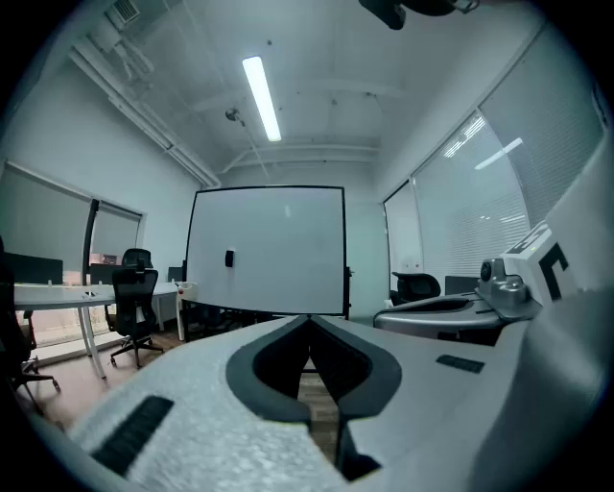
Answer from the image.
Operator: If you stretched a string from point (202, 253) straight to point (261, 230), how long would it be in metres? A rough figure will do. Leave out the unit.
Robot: 0.5
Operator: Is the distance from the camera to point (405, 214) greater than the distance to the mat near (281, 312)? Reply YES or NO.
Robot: Mat not found.
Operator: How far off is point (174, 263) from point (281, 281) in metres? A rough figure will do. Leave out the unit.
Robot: 2.6
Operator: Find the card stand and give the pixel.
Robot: Can't see any card stand.
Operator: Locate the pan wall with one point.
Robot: No pan wall visible.
